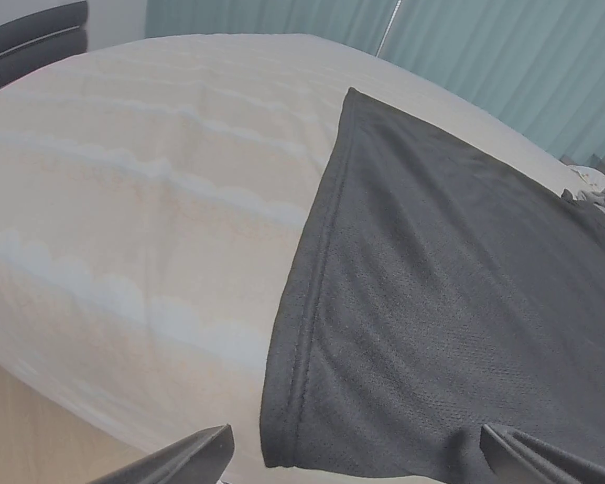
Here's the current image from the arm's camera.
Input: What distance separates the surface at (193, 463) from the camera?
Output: About 6.2 centimetres
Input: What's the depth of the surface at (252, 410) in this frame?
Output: About 9.5 centimetres
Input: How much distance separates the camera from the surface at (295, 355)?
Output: About 9.9 centimetres
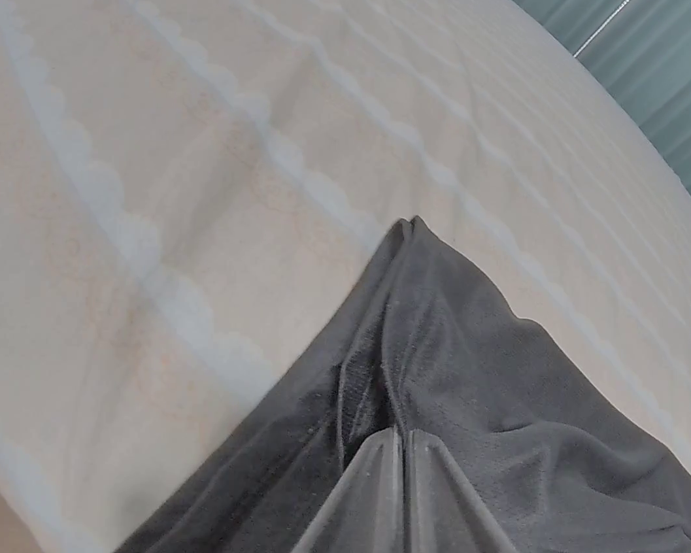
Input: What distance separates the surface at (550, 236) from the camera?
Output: About 21.4 centimetres
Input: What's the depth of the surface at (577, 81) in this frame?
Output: About 61.3 centimetres
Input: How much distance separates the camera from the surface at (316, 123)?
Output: About 17.1 centimetres
